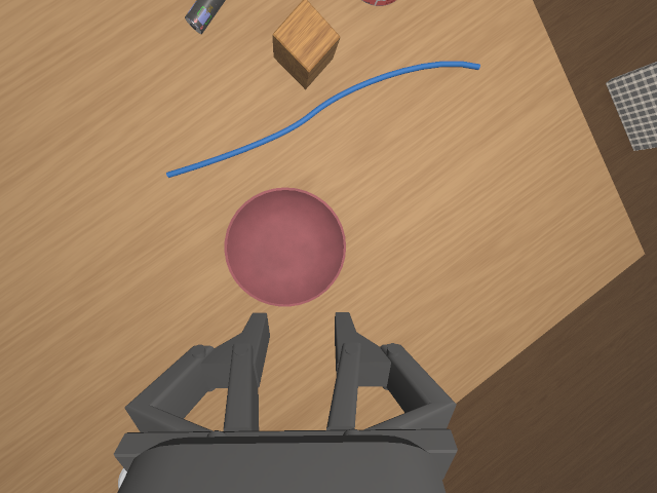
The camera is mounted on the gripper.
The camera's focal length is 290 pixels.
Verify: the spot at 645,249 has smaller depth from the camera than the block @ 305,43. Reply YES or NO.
NO
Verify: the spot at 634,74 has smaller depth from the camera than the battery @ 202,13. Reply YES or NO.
NO
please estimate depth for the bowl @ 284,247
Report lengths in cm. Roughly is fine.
38 cm
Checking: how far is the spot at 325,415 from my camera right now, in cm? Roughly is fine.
43 cm
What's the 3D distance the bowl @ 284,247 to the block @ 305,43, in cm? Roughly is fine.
23 cm
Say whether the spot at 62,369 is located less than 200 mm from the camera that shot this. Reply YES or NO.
NO
